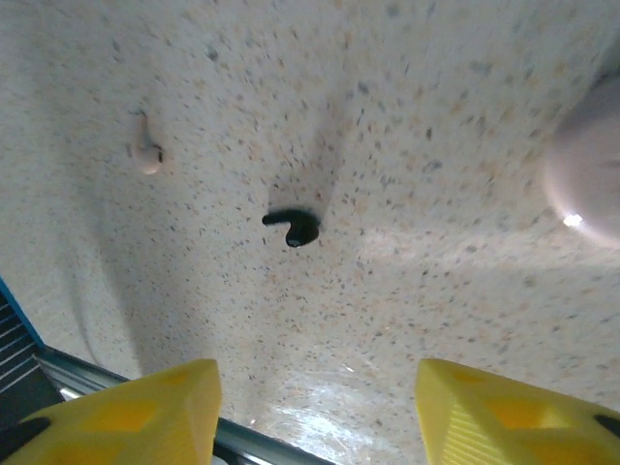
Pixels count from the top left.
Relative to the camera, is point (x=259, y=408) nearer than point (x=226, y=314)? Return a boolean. False
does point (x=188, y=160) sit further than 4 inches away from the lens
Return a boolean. True
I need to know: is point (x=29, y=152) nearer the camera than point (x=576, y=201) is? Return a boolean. False
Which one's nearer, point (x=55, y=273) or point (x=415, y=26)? Point (x=415, y=26)
